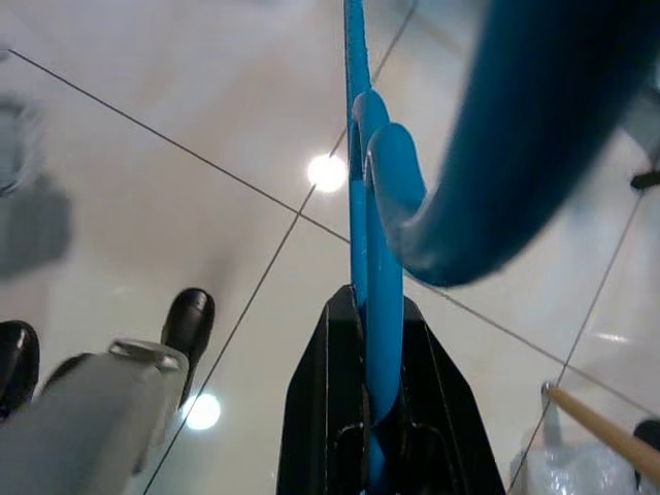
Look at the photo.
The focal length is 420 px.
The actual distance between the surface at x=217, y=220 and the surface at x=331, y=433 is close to 62.1 centimetres.
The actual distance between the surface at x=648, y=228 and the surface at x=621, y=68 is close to 96.9 centimetres.
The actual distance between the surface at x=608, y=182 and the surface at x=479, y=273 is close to 91.5 centimetres.
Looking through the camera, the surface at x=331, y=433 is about 6.3 centimetres away.
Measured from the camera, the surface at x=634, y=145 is 81.2 centimetres away.
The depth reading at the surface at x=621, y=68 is 4.6 centimetres.
